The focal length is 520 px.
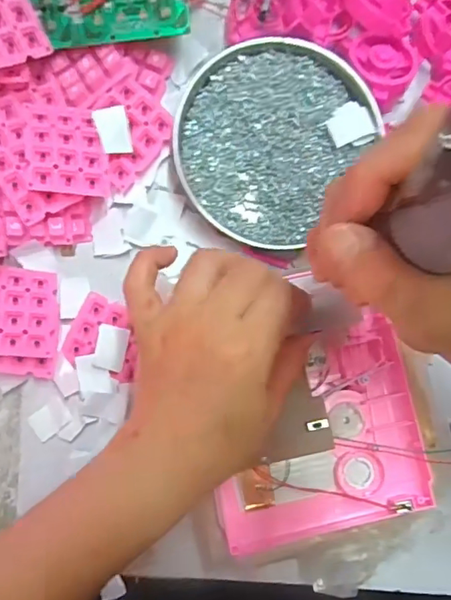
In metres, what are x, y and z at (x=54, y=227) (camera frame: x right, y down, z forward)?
(-0.112, -0.045, 0.357)

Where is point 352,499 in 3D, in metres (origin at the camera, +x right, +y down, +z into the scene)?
(0.081, 0.127, 0.316)

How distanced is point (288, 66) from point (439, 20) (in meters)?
0.11

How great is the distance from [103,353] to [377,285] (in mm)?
217

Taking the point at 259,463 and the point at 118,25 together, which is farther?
the point at 118,25

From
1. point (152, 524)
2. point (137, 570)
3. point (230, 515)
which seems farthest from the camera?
point (137, 570)

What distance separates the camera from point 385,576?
0.35 meters

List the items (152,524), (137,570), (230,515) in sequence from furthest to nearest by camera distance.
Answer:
(137,570), (230,515), (152,524)

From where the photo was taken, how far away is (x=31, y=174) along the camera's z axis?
0.34 meters

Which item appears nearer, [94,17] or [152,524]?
[152,524]

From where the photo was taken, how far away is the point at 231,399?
0.807ft

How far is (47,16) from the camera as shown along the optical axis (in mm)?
359

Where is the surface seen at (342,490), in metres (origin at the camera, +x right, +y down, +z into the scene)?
(0.075, 0.122, 0.317)

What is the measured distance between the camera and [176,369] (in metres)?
0.26

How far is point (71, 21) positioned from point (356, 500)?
35.1 centimetres

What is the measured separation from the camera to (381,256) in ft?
0.61

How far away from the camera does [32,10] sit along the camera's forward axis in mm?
356

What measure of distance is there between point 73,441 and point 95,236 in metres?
0.14

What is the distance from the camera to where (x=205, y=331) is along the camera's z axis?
0.25 meters

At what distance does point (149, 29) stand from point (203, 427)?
26.3 centimetres

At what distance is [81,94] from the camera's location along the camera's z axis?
37.0cm

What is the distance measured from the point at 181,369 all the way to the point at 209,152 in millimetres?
179
